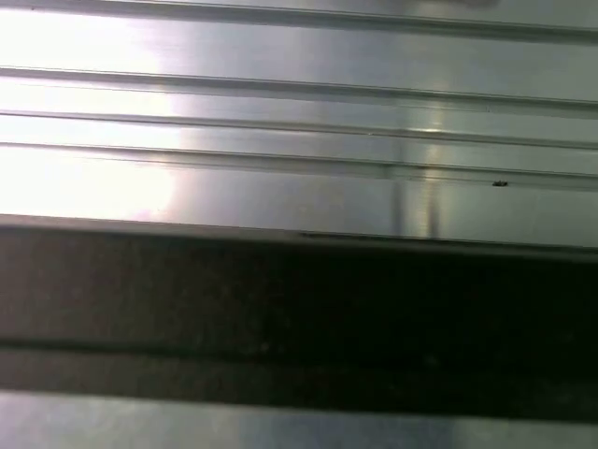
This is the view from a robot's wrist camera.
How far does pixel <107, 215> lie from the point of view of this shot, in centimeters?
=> 20.8 cm
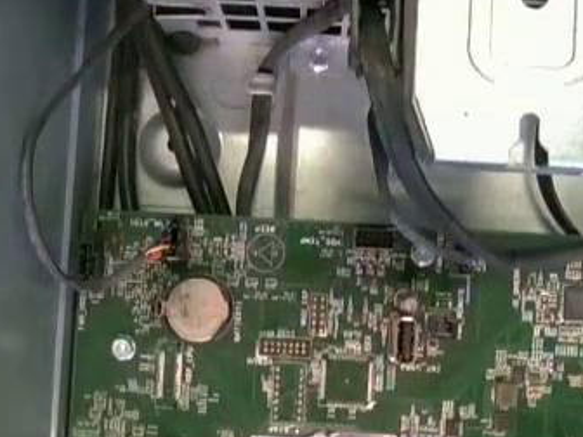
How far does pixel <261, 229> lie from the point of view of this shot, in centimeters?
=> 22.3 cm
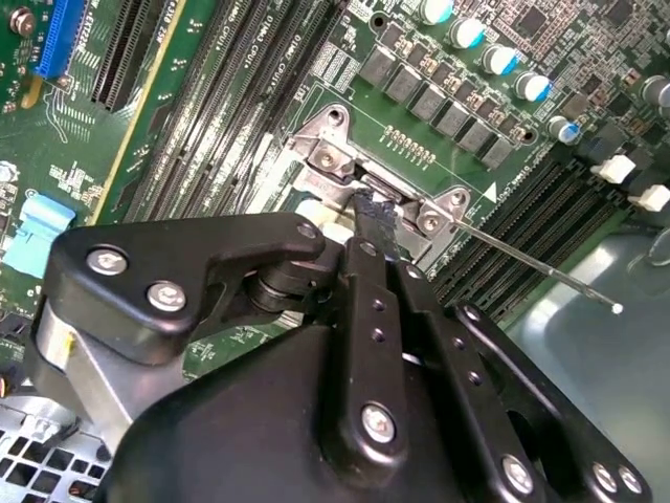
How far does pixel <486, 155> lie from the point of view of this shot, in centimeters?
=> 14.4 cm
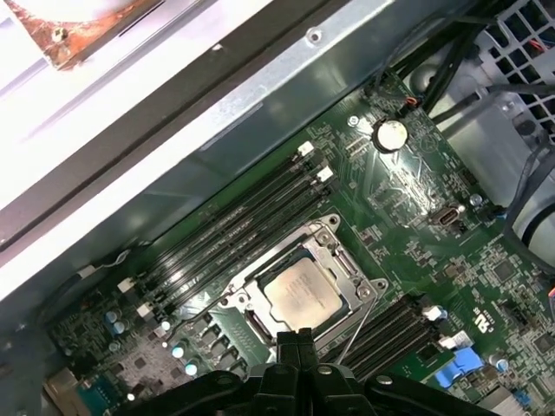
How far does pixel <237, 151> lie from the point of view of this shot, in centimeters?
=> 17.4 cm
